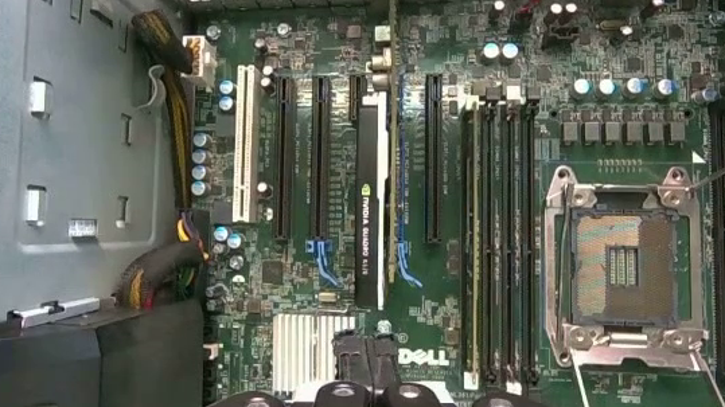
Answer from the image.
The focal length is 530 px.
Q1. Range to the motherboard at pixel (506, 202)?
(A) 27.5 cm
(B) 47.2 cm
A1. A

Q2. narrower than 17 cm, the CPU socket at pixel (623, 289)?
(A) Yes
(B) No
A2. A

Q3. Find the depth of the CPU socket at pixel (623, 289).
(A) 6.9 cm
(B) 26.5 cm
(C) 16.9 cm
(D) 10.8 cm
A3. B

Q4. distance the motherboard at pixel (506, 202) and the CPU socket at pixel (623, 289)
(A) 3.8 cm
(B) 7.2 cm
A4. B

